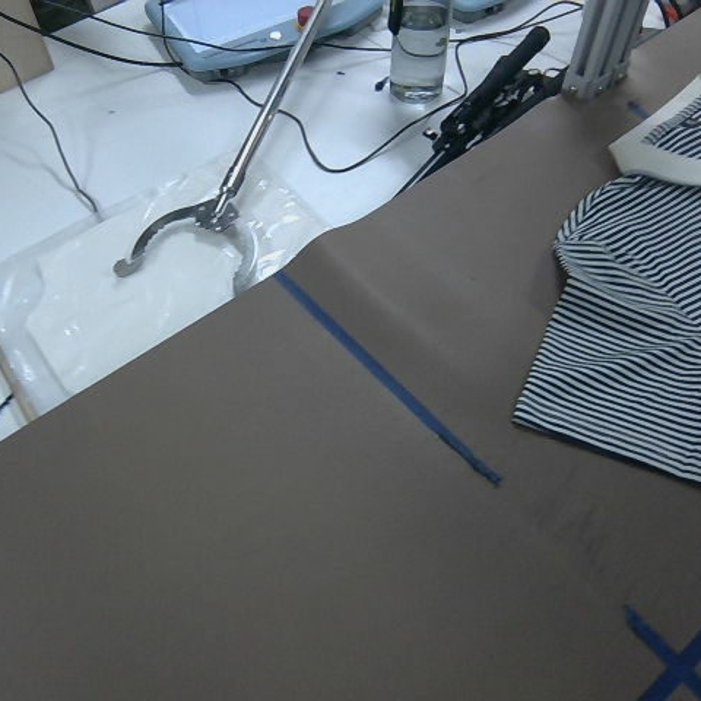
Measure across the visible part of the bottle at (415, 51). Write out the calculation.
Physical span: about 6.6 cm
Endpoints: (392, 51), (446, 51)
Span in the image = 446 - 392 = 54 px
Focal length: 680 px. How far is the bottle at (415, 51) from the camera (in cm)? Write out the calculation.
Depth = focal length * physical span / span in the image = 680 * 6.6 / 54 = 83.1 cm
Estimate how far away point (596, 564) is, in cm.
43.2
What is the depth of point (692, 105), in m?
0.66
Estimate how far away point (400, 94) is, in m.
0.88
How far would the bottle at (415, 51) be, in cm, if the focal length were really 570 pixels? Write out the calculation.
Depth = focal length * physical span / span in the image = 570 * 6.6 / 54 = 69.7 cm
